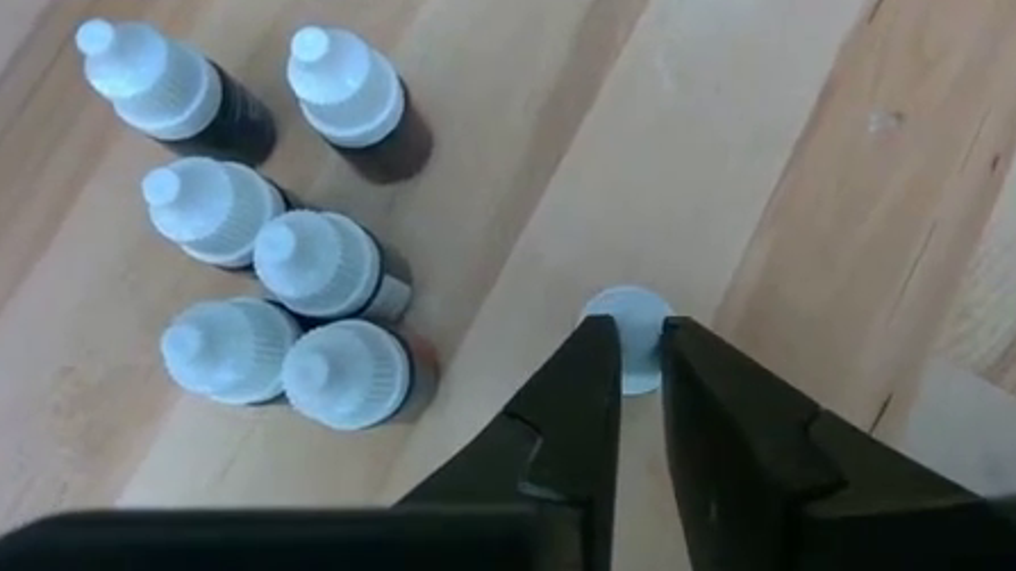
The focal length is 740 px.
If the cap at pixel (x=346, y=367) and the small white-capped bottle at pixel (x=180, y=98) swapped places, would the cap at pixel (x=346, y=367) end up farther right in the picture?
No
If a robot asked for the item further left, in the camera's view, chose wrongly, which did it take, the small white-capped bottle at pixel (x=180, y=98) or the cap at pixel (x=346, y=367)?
The cap
